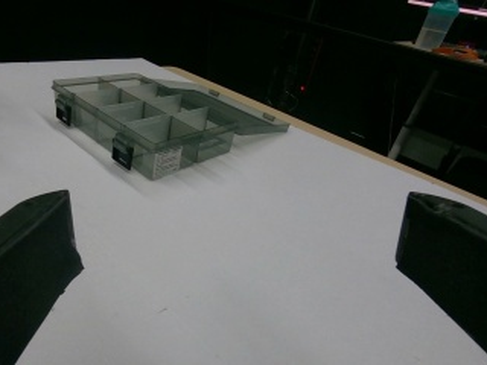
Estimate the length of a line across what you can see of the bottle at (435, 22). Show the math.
True size ≈ 8.4 cm
Edges: (426, 17), (448, 30)
Size in pixels = √((448 − 426)² + (30 − 17)²) = 26 px
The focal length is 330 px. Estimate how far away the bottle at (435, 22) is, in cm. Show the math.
Distance from the camera = focal length × true size / size in pixels = 330 × 8.4 / 26 = 106.6 cm
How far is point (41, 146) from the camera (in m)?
0.346
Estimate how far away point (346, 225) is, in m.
0.314
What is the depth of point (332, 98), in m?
1.833
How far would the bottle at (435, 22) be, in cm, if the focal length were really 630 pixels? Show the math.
Distance from the camera = focal length × true size / size in pixels = 630 × 8.4 / 26 = 203.5 cm
